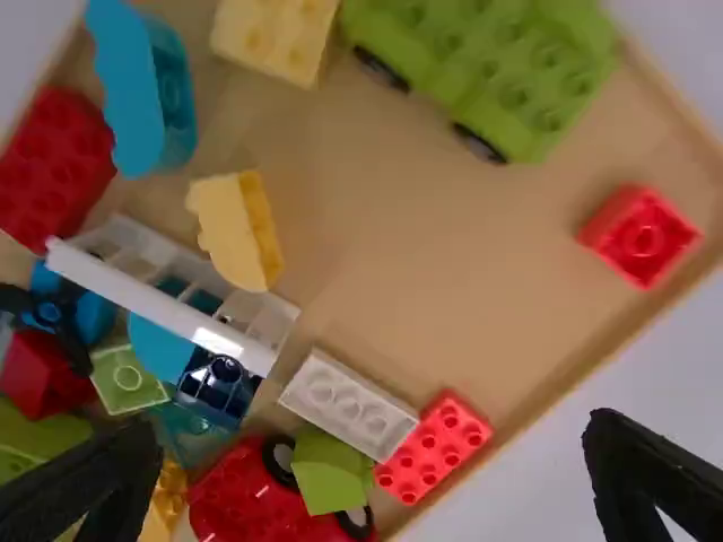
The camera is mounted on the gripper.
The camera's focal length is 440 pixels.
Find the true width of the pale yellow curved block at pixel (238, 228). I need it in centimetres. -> 3.1 centimetres
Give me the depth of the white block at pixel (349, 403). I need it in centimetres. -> 21.0 centimetres
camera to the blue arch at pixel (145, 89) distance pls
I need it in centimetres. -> 15.6 centimetres
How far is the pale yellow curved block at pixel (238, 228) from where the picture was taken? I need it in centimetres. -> 17.3 centimetres
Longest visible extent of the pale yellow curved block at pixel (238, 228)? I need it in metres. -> 0.047 metres
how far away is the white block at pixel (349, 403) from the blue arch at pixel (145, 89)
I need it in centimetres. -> 15.5 centimetres
